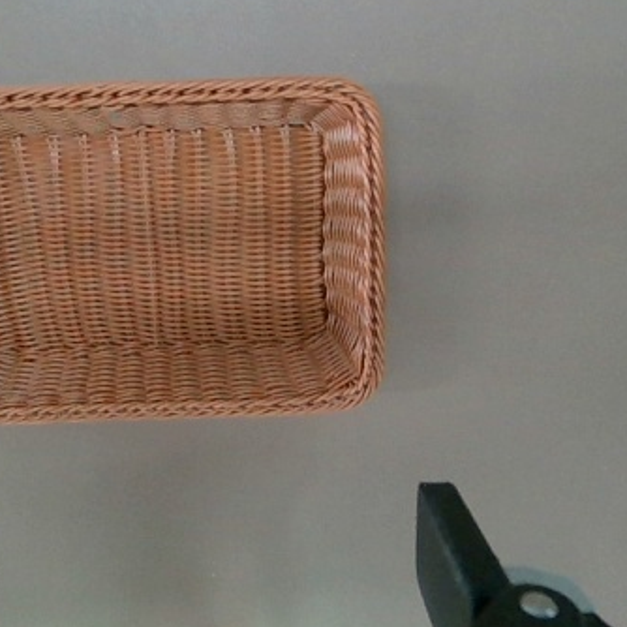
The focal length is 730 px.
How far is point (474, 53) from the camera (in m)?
0.54
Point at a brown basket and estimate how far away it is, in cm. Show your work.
Pixel: (121, 252)
Opposite edges: (127, 85), (138, 417)
Apparent size = √((138 − 127)² + (417 − 85)²) = 332 px
Physical size ≈ 24.0 cm
Distance = focal length × physical size / apparent size = 730 × 24.0 / 332 = 52.8 cm
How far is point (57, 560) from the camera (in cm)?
63.2
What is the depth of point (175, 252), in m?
0.57
